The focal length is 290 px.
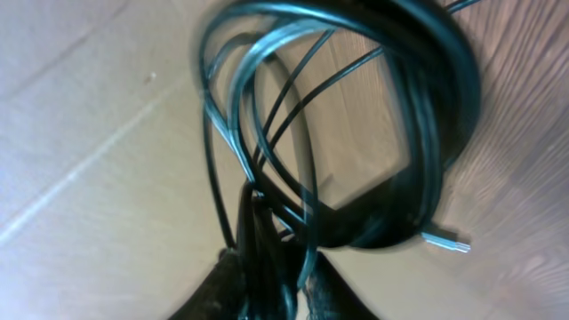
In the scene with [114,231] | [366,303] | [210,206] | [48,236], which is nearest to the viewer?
[48,236]

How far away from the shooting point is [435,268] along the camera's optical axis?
34.75 inches

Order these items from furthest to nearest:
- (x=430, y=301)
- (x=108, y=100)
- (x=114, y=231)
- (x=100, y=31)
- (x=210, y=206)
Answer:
(x=430, y=301) → (x=210, y=206) → (x=114, y=231) → (x=108, y=100) → (x=100, y=31)

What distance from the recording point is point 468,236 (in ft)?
1.918

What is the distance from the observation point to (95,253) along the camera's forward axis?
573 millimetres

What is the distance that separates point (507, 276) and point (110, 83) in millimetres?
824

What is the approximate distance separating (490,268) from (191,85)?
2.398 feet

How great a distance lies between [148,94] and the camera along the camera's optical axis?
0.470 metres

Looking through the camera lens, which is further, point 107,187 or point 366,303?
point 366,303

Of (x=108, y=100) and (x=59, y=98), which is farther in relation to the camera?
(x=108, y=100)

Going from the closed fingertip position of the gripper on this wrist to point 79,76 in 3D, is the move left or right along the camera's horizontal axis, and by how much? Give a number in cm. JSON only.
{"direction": "left", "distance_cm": 27.9}

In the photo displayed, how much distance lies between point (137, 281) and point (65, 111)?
47.1 centimetres

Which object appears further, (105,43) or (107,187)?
(107,187)

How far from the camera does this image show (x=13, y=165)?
40.0 centimetres

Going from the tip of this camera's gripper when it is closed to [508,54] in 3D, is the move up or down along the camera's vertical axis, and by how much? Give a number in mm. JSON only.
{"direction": "up", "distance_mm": 125}

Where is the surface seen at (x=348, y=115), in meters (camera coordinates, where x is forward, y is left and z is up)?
(0.569, -0.132, 0.086)

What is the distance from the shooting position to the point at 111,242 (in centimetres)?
58.3

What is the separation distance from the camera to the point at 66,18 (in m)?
0.353

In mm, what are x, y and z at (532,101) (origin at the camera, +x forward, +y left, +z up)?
(264, -231, 53)

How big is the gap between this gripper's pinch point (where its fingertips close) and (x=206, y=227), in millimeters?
710

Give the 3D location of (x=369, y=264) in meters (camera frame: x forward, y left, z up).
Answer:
(0.959, -0.291, -0.353)

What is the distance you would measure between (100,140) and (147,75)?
130 millimetres

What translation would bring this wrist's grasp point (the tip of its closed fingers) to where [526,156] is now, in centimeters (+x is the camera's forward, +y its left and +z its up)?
(22.3, -27.2, 3.7)

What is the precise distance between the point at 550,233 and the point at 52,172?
723 mm

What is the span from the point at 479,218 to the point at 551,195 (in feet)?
0.575

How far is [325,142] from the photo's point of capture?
808 millimetres

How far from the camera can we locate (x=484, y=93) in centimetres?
29.5
